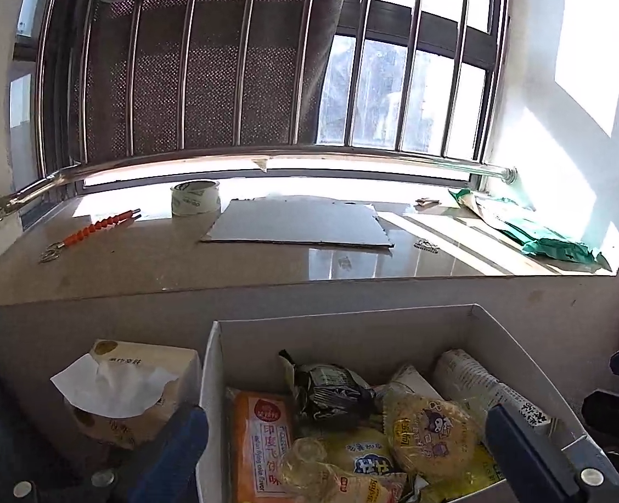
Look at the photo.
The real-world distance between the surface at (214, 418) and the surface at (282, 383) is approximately 11.2cm.
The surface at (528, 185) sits 77.4cm from the camera.
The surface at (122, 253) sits 44.0cm from the camera.
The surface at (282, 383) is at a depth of 33.6cm.
